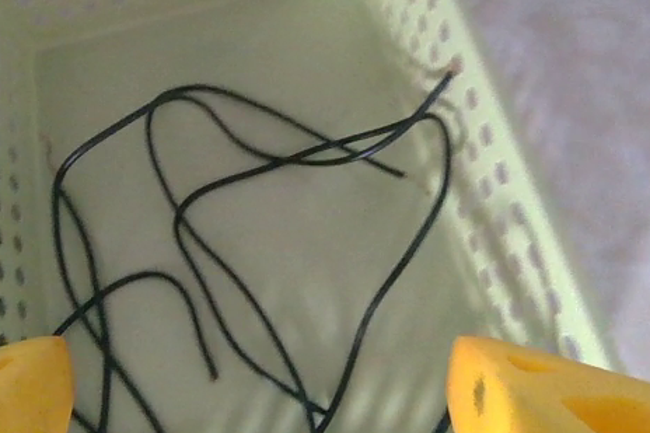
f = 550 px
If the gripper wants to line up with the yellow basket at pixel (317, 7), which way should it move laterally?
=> right
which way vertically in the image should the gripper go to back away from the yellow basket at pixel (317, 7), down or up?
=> down
